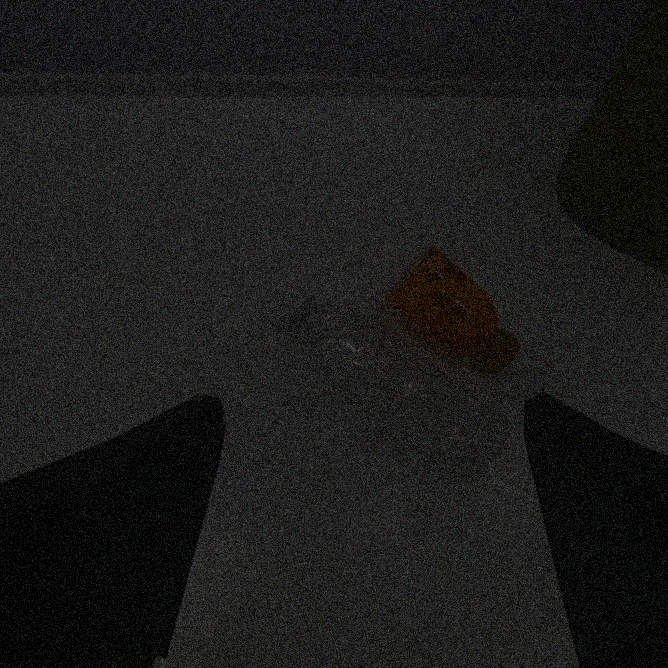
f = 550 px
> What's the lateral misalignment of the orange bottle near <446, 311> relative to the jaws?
right 1.9 inches
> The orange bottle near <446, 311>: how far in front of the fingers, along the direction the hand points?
8.5 inches
